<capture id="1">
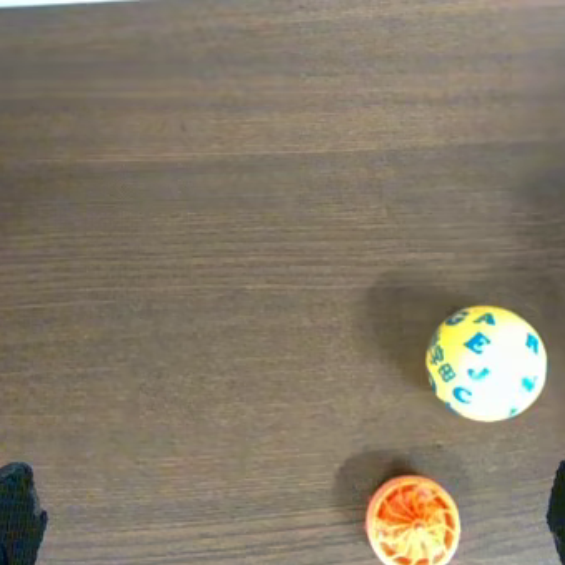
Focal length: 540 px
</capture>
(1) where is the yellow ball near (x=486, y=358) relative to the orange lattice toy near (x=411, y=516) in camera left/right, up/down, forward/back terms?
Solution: Right 3.8 centimetres, up 8.9 centimetres and back 1.0 centimetres.
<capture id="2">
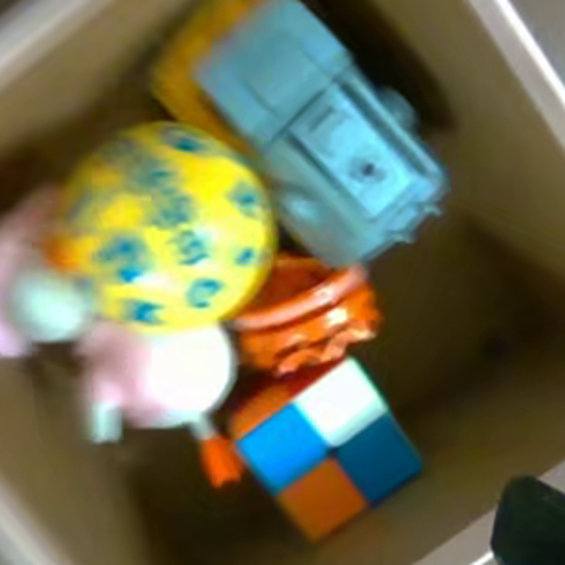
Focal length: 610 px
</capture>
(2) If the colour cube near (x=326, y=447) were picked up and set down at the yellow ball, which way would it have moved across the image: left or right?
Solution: Left.
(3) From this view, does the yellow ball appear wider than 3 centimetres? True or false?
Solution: True.
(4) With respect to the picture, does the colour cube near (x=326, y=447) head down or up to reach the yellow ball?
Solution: Up.
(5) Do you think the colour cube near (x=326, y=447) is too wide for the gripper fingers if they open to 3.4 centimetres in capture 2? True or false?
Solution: True.
